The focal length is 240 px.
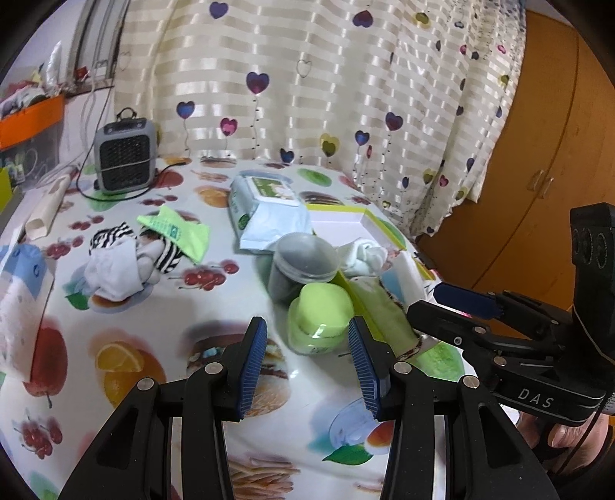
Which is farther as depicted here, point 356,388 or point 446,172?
point 446,172

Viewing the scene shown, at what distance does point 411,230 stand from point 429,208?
0.505ft

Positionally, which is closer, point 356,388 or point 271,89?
point 356,388

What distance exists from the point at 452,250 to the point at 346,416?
1025mm

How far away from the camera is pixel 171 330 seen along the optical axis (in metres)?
0.196

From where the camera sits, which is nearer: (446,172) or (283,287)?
(283,287)

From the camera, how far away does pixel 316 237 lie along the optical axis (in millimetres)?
270

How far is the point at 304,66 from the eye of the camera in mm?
443

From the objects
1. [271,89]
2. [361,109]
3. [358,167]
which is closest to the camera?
[271,89]

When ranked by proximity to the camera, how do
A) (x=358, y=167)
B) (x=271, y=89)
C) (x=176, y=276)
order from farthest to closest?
1. (x=358, y=167)
2. (x=271, y=89)
3. (x=176, y=276)

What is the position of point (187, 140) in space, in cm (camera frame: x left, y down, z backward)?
(29.9, -30.2, -48.4)

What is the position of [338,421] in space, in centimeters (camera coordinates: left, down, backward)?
(-2.9, 14.4, -17.7)

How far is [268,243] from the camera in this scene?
28.4 centimetres

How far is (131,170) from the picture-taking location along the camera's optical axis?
304 mm

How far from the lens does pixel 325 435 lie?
16.4 centimetres

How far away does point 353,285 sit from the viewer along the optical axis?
0.865 feet

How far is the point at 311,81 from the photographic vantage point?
48.9 cm

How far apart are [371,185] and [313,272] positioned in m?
0.705

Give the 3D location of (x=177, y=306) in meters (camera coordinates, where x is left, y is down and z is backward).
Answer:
(0.135, 0.047, -0.217)

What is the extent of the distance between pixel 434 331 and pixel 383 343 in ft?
0.168

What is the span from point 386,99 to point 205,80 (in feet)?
1.764

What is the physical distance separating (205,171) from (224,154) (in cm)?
12.5

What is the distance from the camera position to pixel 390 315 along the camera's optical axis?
0.241m
